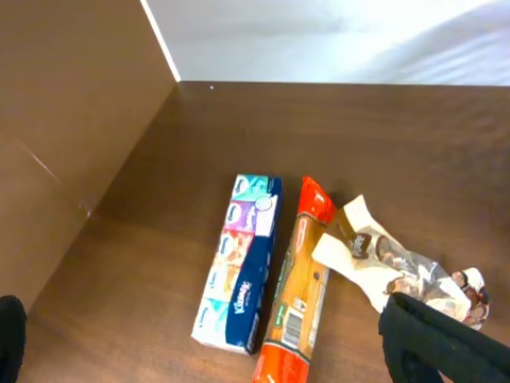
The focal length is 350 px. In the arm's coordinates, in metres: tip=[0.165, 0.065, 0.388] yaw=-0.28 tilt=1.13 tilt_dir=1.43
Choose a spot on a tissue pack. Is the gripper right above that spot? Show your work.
Tissue pack: pixel (241, 261)
Going straight down, the gripper lands: below the picture
Gap right in the picture ≈ -0.061 m
Gap up in the picture ≈ 0.187 m
Picture right, in the arm's axes = (cos(yaw), sin(yaw)) = (cos(-0.28), sin(-0.28)) = (0.961, -0.276)
Picture up, in the arm's axes = (-sin(yaw), cos(yaw)) = (0.276, 0.961)
Move = gap right × picture right + gap up × picture up = -0.061 × (0.961, -0.276) + 0.187 × (0.276, 0.961) = (-0.007, 0.197) m
Goal = tip + move = (0.165, 0.065) + (-0.007, 0.197) = (0.158, 0.262) m
Distance to move = √((-0.007)² + 0.197²) = 0.197 m
Lined up (within 0.02 m)? 0.197 ≥ 0.02, so no
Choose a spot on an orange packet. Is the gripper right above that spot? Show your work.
Orange packet: pixel (298, 282)
Going straight down, the gripper lands: below the picture
Gap right in the picture ≈ 0.012 m
Gap up in the picture ≈ 0.146 m
Picture right, in the arm's axes = (cos(yaw), sin(yaw)) = (cos(-0.28), sin(-0.28)) = (0.961, -0.276)
Picture up, in the arm's axes = (-sin(yaw), cos(yaw)) = (0.276, 0.961)
Move = gap right × picture right + gap up × picture up = 0.012 × (0.961, -0.276) + 0.146 × (0.276, 0.961) = (0.052, 0.137) m
Goal = tip + move = (0.165, 0.065) + (0.052, 0.137) = (0.217, 0.202) m
Distance to move = √(0.052² + 0.137²) = 0.147 m
Lined up (within 0.02 m)? 0.147 ≥ 0.02, so no
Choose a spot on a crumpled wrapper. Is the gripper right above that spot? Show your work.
Crumpled wrapper: pixel (395, 261)
Going straight down, the gripper lands: below the picture
Gap right in the picture ≈ 0.138 m
Gap up in the picture ≈ 0.165 m
Picture right, in the arm's axes = (cos(yaw), sin(yaw)) = (cos(-0.28), sin(-0.28)) = (0.961, -0.276)
Picture up, in the arm's axes = (-sin(yaw), cos(yaw)) = (0.276, 0.961)
Move = gap right × picture right + gap up × picture up = 0.138 × (0.961, -0.276) + 0.165 × (0.276, 0.961) = (0.178, 0.120) m
Goal = tip + move = (0.165, 0.065) + (0.178, 0.120) = (0.343, 0.185) m
Distance to move = √(0.178² + 0.120²) = 0.215 m
Lined up (within 0.02 m)? 0.215 ≥ 0.02, so no
